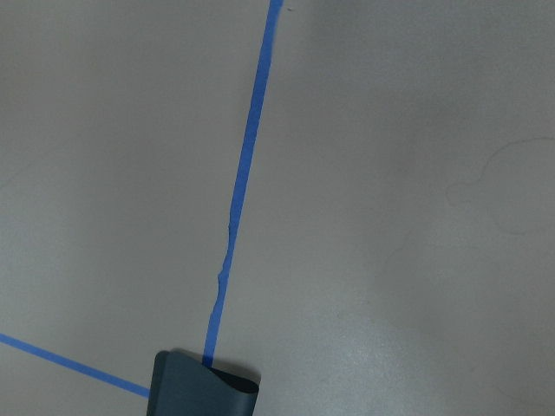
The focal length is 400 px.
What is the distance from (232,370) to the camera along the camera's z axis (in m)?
0.362

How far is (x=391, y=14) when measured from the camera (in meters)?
0.281

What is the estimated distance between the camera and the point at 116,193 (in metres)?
0.359

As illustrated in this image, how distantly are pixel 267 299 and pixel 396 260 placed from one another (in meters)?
0.112

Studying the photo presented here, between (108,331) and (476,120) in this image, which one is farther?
(108,331)

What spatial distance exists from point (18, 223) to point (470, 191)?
1.337 ft

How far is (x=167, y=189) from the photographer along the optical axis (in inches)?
13.62

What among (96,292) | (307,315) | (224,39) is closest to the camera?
(224,39)

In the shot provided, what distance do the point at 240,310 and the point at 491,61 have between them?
10.69 inches

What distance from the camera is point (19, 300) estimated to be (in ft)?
1.340

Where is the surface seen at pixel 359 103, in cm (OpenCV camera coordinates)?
(6.0, -7.6, 29.6)

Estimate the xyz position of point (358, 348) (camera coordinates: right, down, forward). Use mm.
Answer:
(67, 117, 330)

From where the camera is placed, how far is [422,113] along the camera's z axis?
0.941 feet

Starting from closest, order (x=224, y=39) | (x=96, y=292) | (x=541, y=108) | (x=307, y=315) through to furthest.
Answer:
1. (x=541, y=108)
2. (x=224, y=39)
3. (x=307, y=315)
4. (x=96, y=292)

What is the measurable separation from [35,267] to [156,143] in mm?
186

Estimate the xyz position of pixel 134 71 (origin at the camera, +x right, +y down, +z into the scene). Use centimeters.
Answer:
(-11.9, -11.3, 33.4)

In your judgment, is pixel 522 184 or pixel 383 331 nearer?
pixel 522 184

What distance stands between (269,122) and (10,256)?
0.300 m

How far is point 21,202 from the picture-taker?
1.268ft

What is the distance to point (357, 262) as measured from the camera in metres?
0.317

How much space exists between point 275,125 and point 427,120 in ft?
0.370

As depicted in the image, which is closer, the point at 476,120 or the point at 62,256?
the point at 476,120

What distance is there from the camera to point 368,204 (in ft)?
1.009
